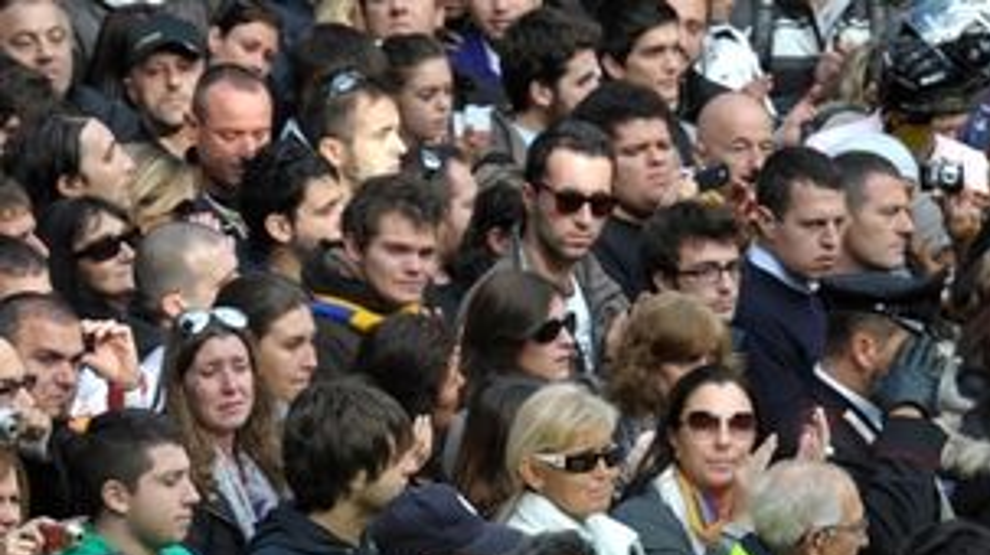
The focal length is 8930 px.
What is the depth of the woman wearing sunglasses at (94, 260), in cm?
2278.1
